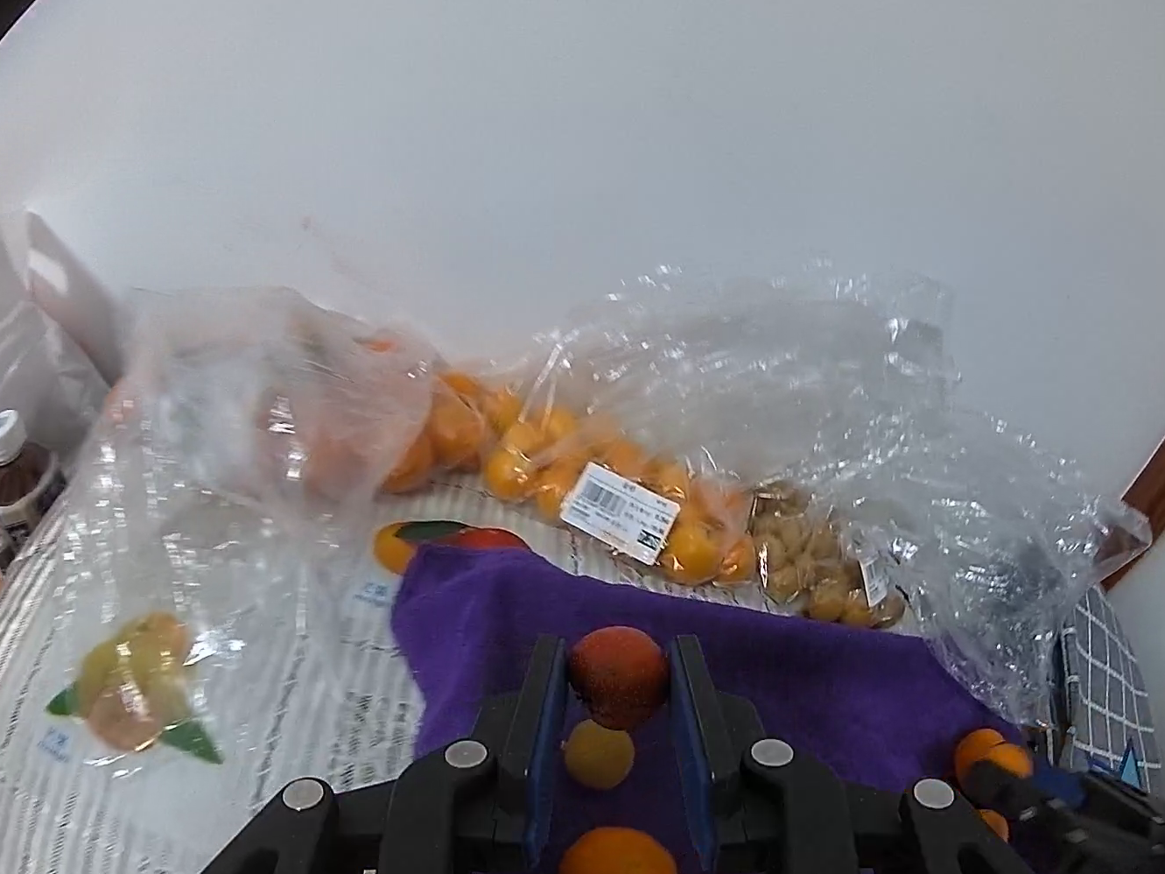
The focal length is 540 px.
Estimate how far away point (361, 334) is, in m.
0.293
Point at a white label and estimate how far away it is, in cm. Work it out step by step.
Pixel: (607, 504)
Edge pixels: (572, 490), (666, 536)
Size in the image = sqrt((666 - 572)^2 + (536 - 490)^2) = 105 px
Actual size ≈ 5.8 cm
Distance = focal length * actual size / size in the image = 540 * 5.8 / 105 = 29.8 cm
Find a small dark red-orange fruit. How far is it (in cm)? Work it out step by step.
Pixel: (616, 663)
Edge pixels: (581, 699), (661, 651)
Size in the image = sqrt((661 - 581)^2 + (699 - 651)^2) = 93 px
Actual size ≈ 2.1 cm
Distance = focal length * actual size / size in the image = 540 * 2.1 / 93 = 12.2 cm
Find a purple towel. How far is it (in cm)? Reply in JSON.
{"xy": [865, 702], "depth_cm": 27.4}
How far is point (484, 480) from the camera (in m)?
0.306
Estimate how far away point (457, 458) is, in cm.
30.1
